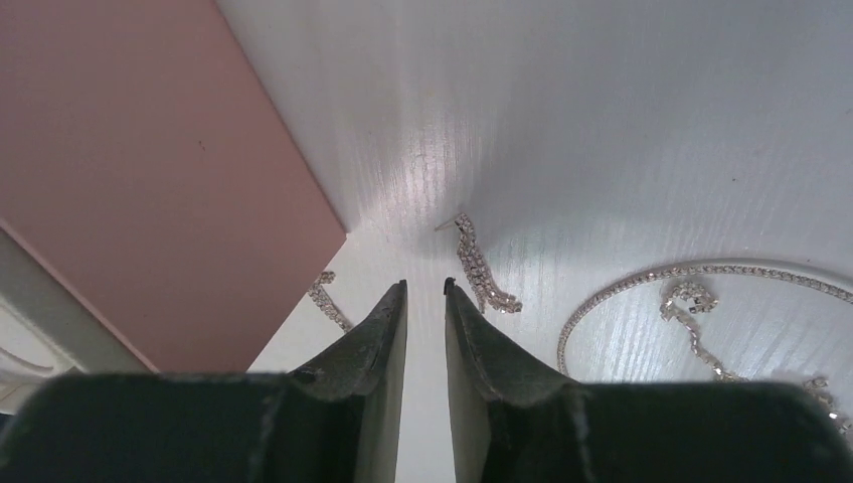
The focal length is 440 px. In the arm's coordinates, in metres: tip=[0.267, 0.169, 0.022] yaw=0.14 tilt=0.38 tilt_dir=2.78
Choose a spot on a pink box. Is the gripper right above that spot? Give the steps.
Pink box: at (164, 205)
Going straight down, the gripper lands at: (437, 265)
Error right in the image ≈ -0.054 m
Error up in the image ≈ 0.049 m
Image right, in the arm's axes = (cos(yaw), sin(yaw)) = (cos(0.14), sin(0.14)) = (0.990, 0.140)
Image up, in the arm's axes = (-sin(yaw), cos(yaw)) = (-0.140, 0.990)
Move = error right × image right + error up × image up = -0.054 × (0.990, 0.140) + 0.049 × (-0.140, 0.990) = (-0.060, 0.041) m
Target = tip + move = (0.267, 0.169) + (-0.060, 0.041) = (0.207, 0.210) m
Distance to move = √((-0.060)² + 0.041²) = 0.073 m
Lined up (within 0.02 m)? 0.073 ≥ 0.02, so no
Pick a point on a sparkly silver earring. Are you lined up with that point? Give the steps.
Sparkly silver earring: at (490, 294)
Going straight down, the gripper lands at: (437, 265)
Error right in the image ≈ 0.020 m
Error up in the image ≈ -0.008 m
Image right, in the arm's axes = (cos(yaw), sin(yaw)) = (cos(0.14), sin(0.14)) = (0.990, 0.140)
Image up, in the arm's axes = (-sin(yaw), cos(yaw)) = (-0.140, 0.990)
Move = error right × image right + error up × image up = 0.020 × (0.990, 0.140) + (-0.008) × (-0.140, 0.990) = (0.021, -0.005) m
Target = tip + move = (0.267, 0.169) + (0.021, -0.005) = (0.288, 0.164) m
Distance to move = √(0.021² + (-0.005)²) = 0.022 m
Lined up (within 0.02 m)? 0.022 ≥ 0.02, so no
